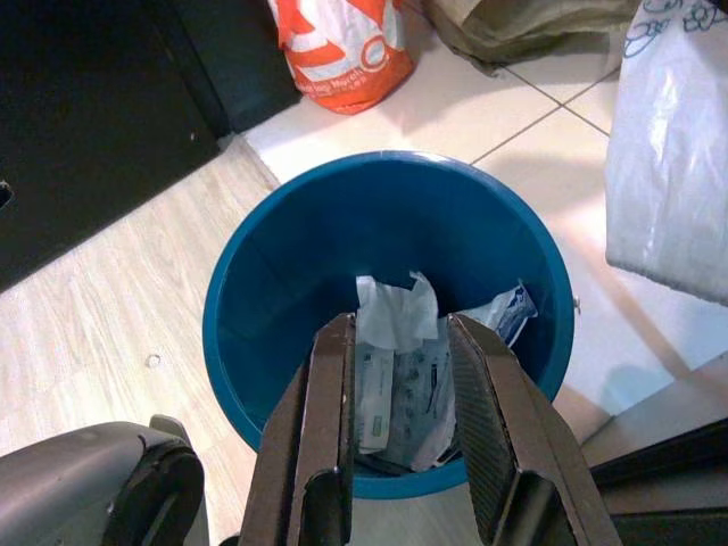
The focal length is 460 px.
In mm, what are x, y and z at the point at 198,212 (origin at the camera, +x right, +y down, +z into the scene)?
(-295, -100, 820)

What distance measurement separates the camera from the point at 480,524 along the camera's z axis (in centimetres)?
8.2

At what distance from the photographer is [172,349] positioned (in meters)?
0.691

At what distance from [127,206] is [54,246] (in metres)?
0.136

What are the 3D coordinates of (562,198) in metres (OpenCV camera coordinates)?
(0.312, -0.111, 0.732)

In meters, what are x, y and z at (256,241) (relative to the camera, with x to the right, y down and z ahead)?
(-0.099, -0.024, 0.422)

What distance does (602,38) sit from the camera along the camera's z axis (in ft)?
2.939

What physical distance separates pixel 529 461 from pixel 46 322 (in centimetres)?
87.2

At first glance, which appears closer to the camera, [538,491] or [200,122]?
[538,491]

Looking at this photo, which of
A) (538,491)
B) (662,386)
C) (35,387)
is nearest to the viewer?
(538,491)

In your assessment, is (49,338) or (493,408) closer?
(493,408)

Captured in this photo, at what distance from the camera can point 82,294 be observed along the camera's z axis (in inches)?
30.19

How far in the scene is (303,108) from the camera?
2.995 ft

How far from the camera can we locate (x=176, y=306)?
0.729 metres

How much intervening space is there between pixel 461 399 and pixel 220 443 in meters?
0.593

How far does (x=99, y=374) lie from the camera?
0.687 metres

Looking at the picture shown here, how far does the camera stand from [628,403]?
0.558 m

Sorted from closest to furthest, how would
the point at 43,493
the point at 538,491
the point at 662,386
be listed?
the point at 538,491
the point at 43,493
the point at 662,386

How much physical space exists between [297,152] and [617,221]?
56.6 centimetres

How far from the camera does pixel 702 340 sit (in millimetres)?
579

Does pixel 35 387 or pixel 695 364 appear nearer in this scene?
pixel 695 364

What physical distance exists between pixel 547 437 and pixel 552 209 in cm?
71.2

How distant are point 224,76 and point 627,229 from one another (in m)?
0.670
